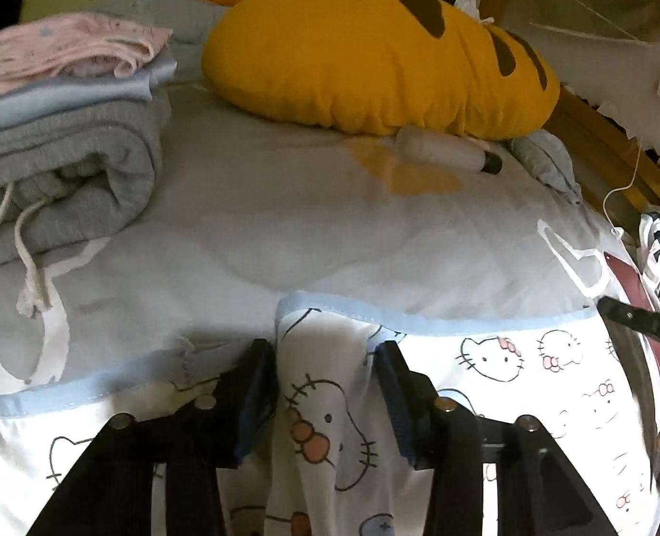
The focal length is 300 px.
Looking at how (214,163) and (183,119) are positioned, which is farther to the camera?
(183,119)

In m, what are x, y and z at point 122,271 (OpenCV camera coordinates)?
(-0.107, 0.002, 0.124)

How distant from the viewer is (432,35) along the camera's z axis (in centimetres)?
22.6

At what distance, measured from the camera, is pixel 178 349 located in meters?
0.108

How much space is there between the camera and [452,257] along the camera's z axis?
196 millimetres

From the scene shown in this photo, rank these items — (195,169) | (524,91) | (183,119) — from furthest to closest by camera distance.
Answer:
(524,91)
(183,119)
(195,169)

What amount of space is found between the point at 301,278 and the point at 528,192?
1.302 ft

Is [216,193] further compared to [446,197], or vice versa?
[446,197]

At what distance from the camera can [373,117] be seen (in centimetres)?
26.5

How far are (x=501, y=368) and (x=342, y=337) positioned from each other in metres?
0.100

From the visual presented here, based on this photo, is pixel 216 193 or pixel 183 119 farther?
pixel 183 119

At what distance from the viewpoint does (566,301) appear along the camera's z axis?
0.199 m

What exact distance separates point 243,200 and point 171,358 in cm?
11.1

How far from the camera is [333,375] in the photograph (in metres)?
0.101

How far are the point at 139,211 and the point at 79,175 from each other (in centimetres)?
5.2

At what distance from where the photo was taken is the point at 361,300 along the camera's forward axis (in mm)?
150

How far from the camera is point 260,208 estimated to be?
7.03 inches

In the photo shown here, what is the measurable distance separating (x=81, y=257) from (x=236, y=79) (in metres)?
0.195

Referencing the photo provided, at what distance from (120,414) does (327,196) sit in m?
0.180

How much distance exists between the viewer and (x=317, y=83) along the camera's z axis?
8.61 inches

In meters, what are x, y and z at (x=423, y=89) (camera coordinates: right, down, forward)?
(0.100, -0.189, 0.260)

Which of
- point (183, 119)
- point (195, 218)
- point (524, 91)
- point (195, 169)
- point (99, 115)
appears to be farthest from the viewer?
point (524, 91)

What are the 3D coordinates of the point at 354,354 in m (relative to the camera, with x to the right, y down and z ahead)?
(0.010, 0.034, 0.113)
